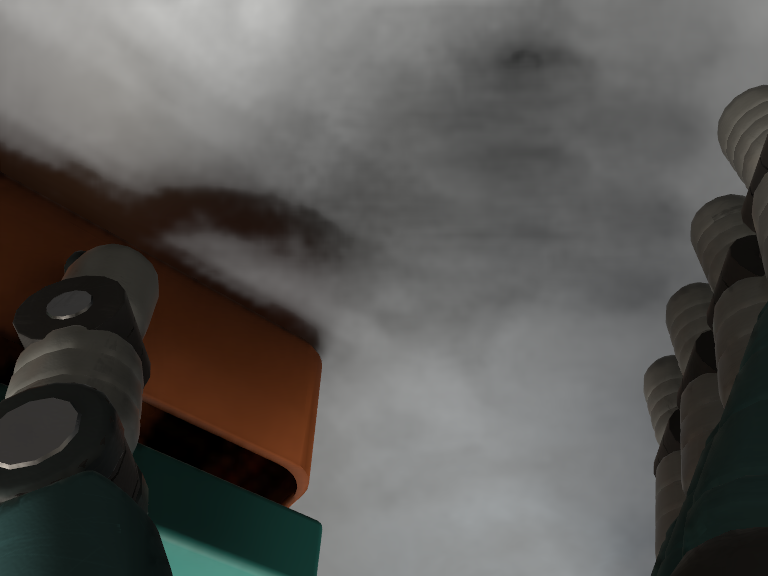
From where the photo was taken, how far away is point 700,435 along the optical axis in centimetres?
11.4

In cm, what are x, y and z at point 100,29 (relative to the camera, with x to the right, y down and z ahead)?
(-6.5, -5.9, 14.6)

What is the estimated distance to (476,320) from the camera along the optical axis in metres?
0.20

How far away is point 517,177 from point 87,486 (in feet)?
0.41

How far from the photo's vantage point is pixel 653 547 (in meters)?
0.27

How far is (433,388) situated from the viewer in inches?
8.37

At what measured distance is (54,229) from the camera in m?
0.16

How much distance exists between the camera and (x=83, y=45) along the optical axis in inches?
5.82

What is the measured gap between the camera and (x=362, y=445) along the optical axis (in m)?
0.23

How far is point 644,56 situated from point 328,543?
215 mm

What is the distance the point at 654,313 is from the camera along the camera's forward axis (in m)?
0.19

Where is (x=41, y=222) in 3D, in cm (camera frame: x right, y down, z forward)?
(-8.6, -1.6, 16.0)

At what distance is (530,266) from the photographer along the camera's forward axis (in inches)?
7.25

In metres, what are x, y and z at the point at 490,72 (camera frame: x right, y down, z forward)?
(0.025, -0.051, 0.152)

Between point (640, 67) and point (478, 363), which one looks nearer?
point (640, 67)

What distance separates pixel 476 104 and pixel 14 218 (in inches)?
4.57

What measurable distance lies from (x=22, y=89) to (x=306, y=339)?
10.1 cm

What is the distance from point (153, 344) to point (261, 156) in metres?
0.05

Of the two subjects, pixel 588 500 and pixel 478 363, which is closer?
pixel 478 363

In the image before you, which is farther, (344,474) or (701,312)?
(344,474)

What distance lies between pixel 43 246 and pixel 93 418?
75 millimetres

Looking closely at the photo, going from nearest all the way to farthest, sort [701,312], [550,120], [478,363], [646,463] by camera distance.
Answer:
[701,312]
[550,120]
[478,363]
[646,463]

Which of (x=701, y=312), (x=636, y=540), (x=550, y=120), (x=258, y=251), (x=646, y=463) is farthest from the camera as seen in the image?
(x=636, y=540)
